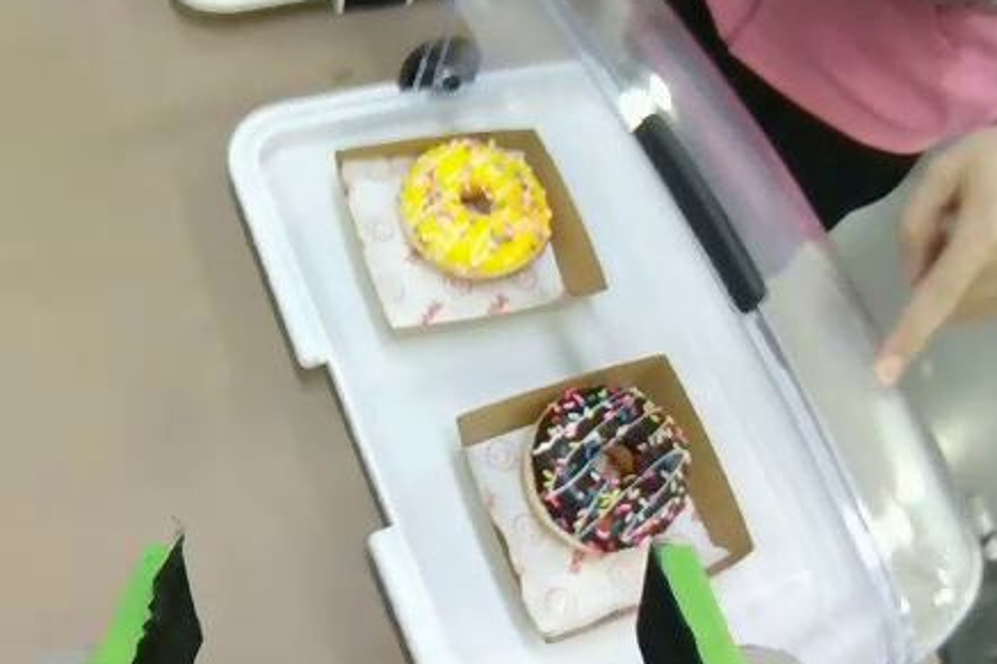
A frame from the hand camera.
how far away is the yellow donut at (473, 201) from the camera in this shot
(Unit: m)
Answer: 0.520 m
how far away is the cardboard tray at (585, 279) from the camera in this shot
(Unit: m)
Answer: 0.501 m
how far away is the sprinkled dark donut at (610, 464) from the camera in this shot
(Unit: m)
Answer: 0.435 m
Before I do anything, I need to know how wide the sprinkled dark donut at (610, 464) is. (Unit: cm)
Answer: 9.2 cm
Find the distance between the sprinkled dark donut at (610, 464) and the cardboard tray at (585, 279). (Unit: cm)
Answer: 12.4 cm
